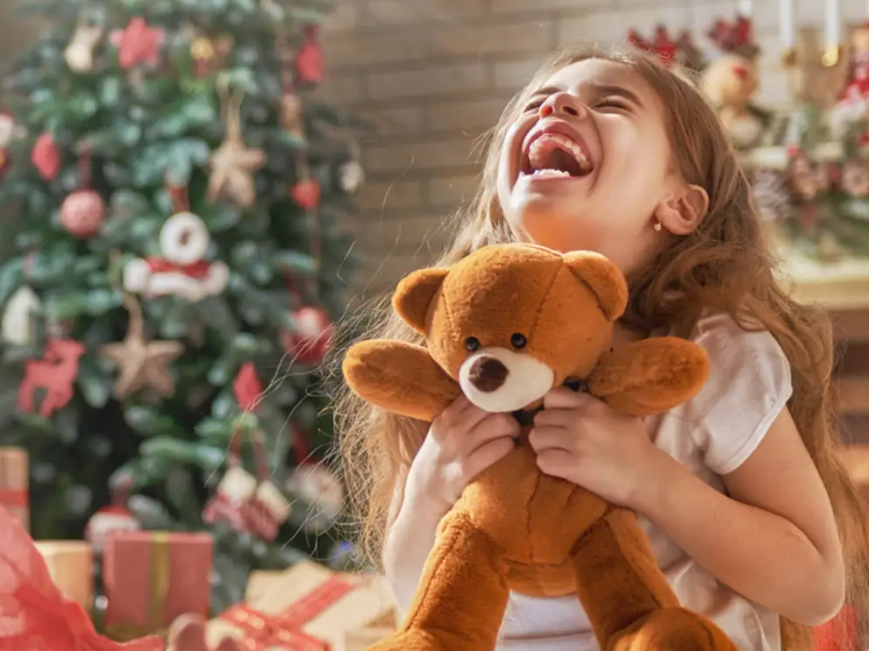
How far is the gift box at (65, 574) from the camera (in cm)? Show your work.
Opposite edges: (82, 540), (82, 608)
True size ~ 11.3 cm
Apparent size = 608 - 540 = 68 px
Focal length ~ 1650 px
Depth = focal length * true size / apparent size = 1650 * 11.3 / 68 = 274.2 cm
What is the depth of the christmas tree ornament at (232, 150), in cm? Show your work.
Opposite edges: (239, 91), (215, 200)
True size ~ 22.6 cm
Apparent size = sqrt((239 - 215)**2 + (200 - 91)**2) = 112 px
Depth = focal length * true size / apparent size = 1650 * 22.6 / 112 = 332.9 cm
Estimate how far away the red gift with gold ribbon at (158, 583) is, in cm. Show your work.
Opposite edges: (103, 583), (211, 583)
True size ~ 18.0 cm
Apparent size = 211 - 103 = 108 px
Depth = focal length * true size / apparent size = 1650 * 18.0 / 108 = 275.0 cm
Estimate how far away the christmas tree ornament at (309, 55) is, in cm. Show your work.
Opposite edges: (310, 24), (310, 87)
True size ~ 13.5 cm
Apparent size = 87 - 24 = 63 px
Depth = focal length * true size / apparent size = 1650 * 13.5 / 63 = 353.6 cm
